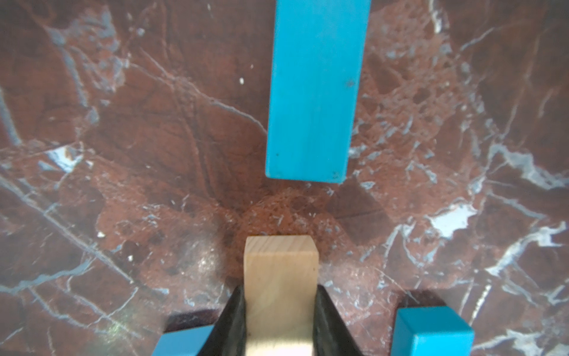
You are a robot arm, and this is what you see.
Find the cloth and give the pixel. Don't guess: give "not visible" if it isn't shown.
not visible

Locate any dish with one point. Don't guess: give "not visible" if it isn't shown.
not visible

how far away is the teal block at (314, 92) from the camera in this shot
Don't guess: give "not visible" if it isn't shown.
2.6 inches.

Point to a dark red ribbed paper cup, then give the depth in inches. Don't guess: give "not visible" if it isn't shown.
not visible

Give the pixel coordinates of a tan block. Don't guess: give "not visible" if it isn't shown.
(281, 271)

